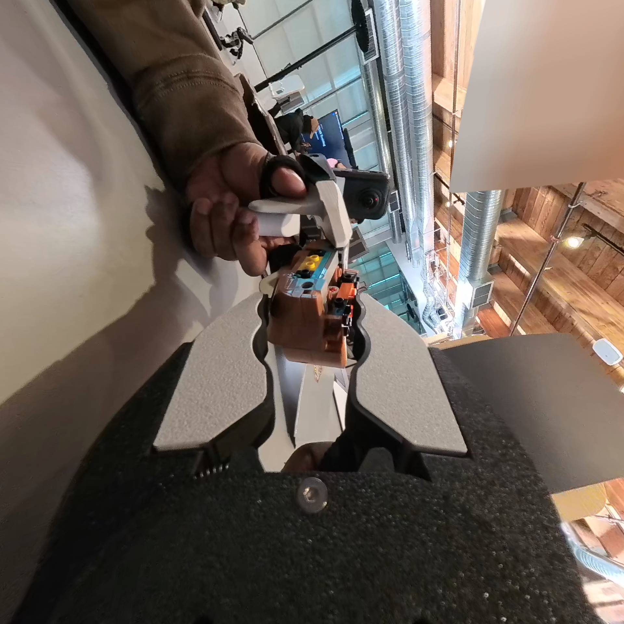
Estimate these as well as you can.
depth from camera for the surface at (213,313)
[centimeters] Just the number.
22.4

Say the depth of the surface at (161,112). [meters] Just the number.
0.213

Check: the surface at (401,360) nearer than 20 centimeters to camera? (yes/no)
Yes

